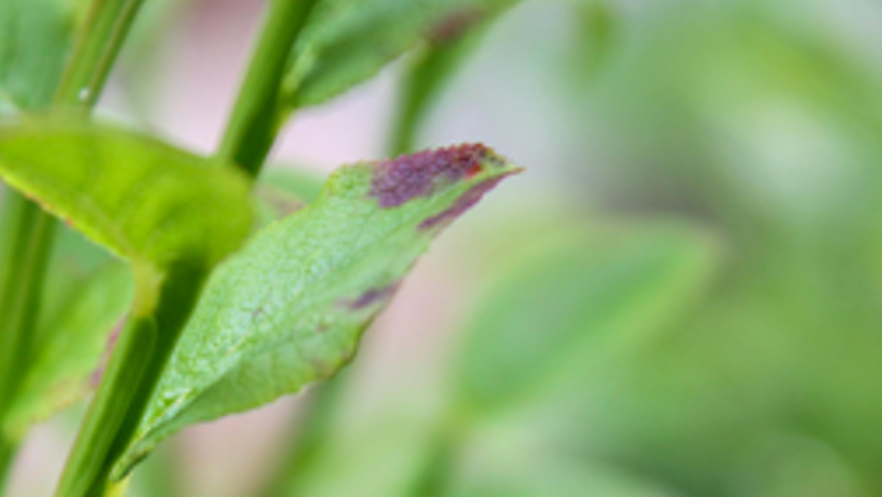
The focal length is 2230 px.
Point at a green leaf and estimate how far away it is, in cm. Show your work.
Location: (309, 288)
Edges: (117, 474), (477, 145)
Apparent size = sqrt((477 - 117)**2 + (474 - 145)**2) = 488 px
Actual size ~ 1.2 cm
Depth = focal length * actual size / apparent size = 2230 * 1.2 / 488 = 5.5 cm
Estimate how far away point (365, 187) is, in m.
0.055
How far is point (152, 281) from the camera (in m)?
0.053
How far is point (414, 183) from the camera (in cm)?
5.4
